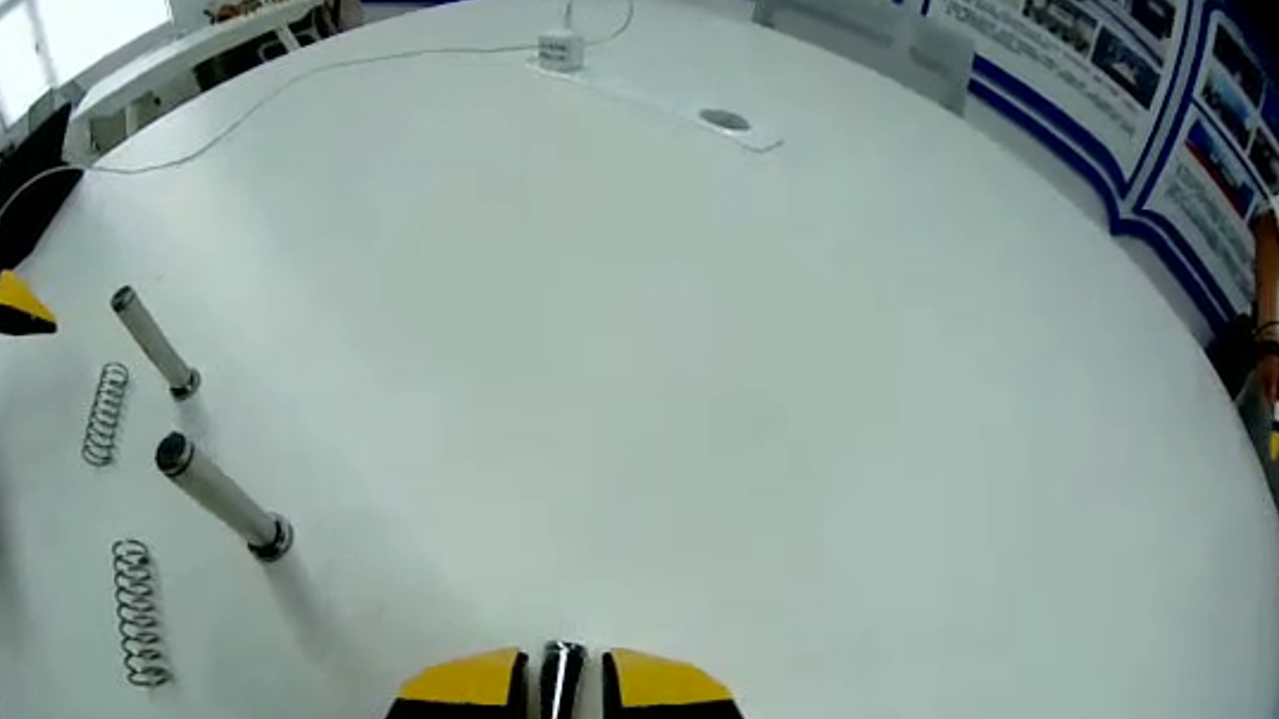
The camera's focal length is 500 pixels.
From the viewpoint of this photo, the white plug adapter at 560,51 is 35.9 centimeters away.
